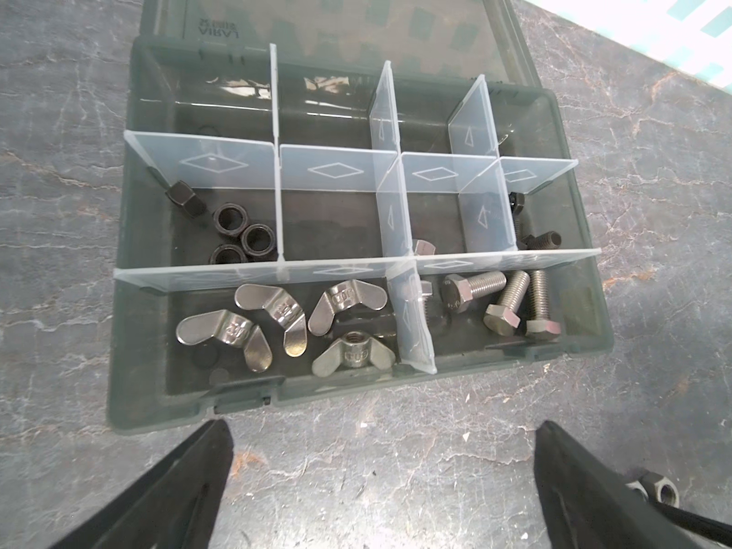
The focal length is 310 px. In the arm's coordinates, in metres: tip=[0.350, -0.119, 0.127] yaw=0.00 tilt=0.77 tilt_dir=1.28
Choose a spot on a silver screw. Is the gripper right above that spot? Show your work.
Silver screw: pixel (542, 328)
Spot straight below the gripper: (326, 394)
Gap right in the image ~ 0.156 m
Gap up in the image ~ 0.041 m
Image right, in the arm's axes = (cos(yaw), sin(yaw)) = (cos(0.00), sin(0.00)) = (1.000, 0.000)
Image up, in the arm's axes = (-sin(yaw), cos(yaw)) = (0.000, 1.000)
Move = gap right * image right + gap up * image up = 0.156 * (1.000, 0.000) + 0.041 * (0.000, 1.000) = (0.156, 0.041) m
New position = tip + move = (0.350, -0.119) + (0.156, 0.041) = (0.506, -0.078) m
Distance to move = sqrt(0.156**2 + 0.041**2) = 0.161 m
Lined up (within 0.02 m)? 0.161 >= 0.02, so no
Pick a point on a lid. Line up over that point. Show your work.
Lid: pixel (435, 37)
Spot straight below the gripper: (326, 394)
Gap right in the image ~ 0.091 m
Gap up in the image ~ 0.301 m
Image right, in the arm's axes = (cos(yaw), sin(yaw)) = (cos(0.00), sin(0.00)) = (1.000, 0.000)
Image up, in the arm's axes = (-sin(yaw), cos(yaw)) = (0.000, 1.000)
Move = gap right * image right + gap up * image up = 0.091 * (1.000, 0.000) + 0.301 * (0.000, 1.000) = (0.091, 0.301) m
New position = tip + move = (0.350, -0.119) + (0.091, 0.301) = (0.441, 0.182) m
Distance to move = sqrt(0.091**2 + 0.301**2) = 0.314 m
Lined up already (within 0.02 m)? 0.314 >= 0.02, so no
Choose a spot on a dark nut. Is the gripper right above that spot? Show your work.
Dark nut: pixel (231, 216)
Spot straight below the gripper: (326, 394)
Gap right in the image ~ -0.069 m
Gap up in the image ~ 0.107 m
Image right, in the arm's axes = (cos(yaw), sin(yaw)) = (cos(0.00), sin(0.00)) = (1.000, 0.000)
Image up, in the arm's axes = (-sin(yaw), cos(yaw)) = (0.000, 1.000)
Move = gap right * image right + gap up * image up = -0.069 * (1.000, 0.000) + 0.107 * (0.000, 1.000) = (-0.069, 0.107) m
New position = tip + move = (0.350, -0.119) + (-0.069, 0.107) = (0.281, -0.012) m
Distance to move = sqrt((-0.069)**2 + 0.107**2) = 0.127 m
Lined up (within 0.02 m)? 0.127 >= 0.02, so no
